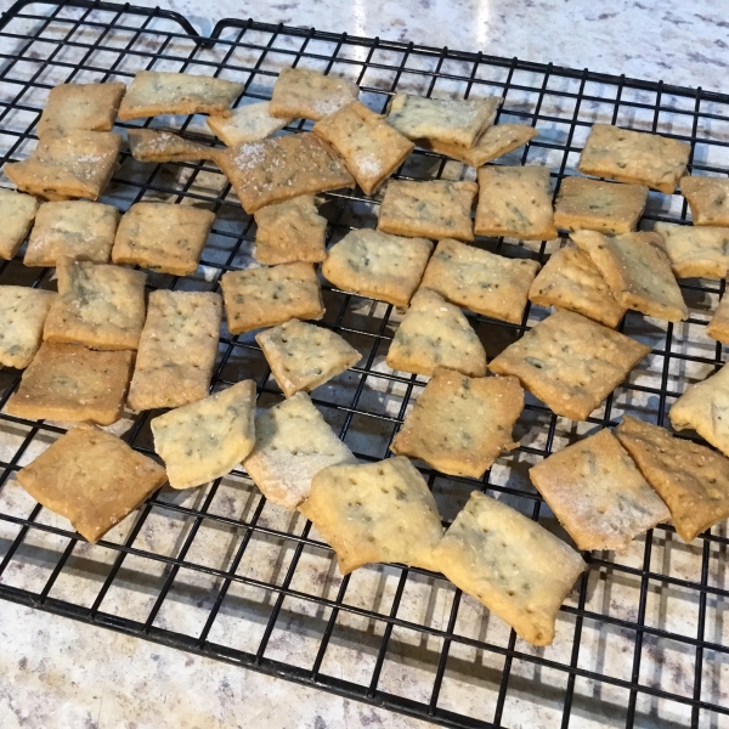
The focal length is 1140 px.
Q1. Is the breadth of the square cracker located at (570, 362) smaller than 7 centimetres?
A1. Yes

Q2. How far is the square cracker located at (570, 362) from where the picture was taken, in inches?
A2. Approx. 13.9 inches

